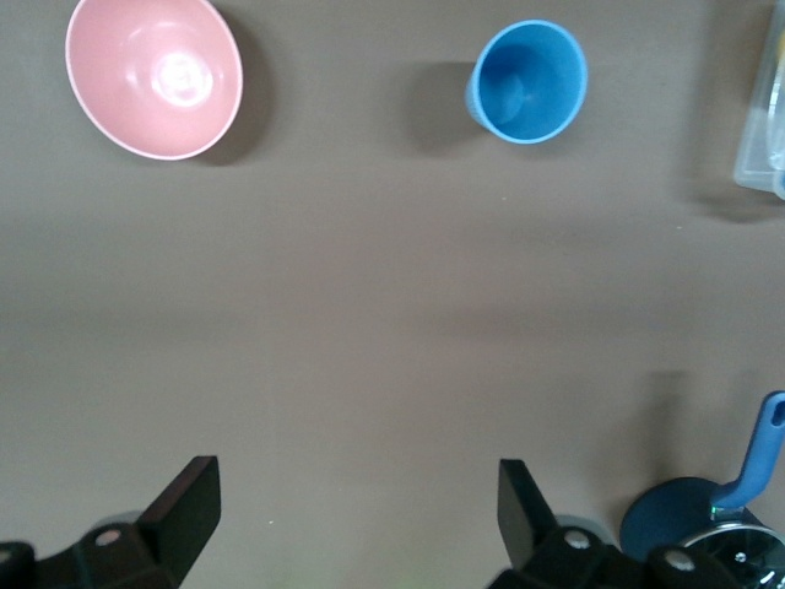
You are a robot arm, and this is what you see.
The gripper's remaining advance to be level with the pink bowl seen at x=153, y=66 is 28.2 centimeters.
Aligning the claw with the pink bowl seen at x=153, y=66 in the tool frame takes 20.0 centimeters to the left and 23.2 centimeters up.
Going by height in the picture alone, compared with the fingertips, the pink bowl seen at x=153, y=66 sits higher.
